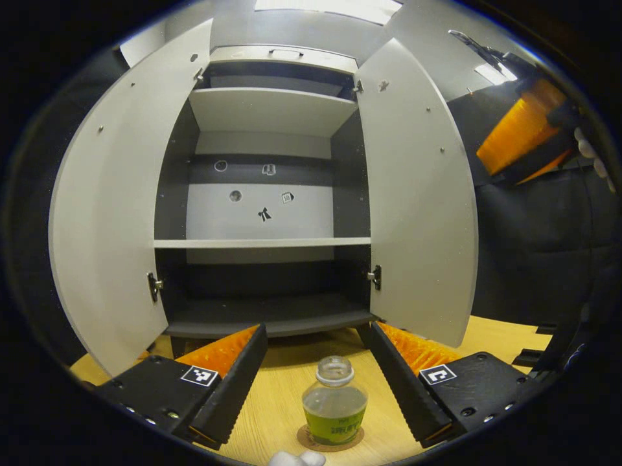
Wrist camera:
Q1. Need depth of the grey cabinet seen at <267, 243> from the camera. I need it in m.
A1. Approximately 0.361 meters.

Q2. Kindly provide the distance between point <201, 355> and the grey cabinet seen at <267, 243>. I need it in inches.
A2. Close to 11.0 inches.

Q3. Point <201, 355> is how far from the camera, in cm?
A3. I'd estimate 8.7 centimeters.

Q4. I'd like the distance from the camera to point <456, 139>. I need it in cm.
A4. Depth: 20.8 centimeters.

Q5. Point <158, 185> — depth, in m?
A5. Maybe 0.314 meters.

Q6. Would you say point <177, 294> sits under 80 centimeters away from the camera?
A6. Yes.

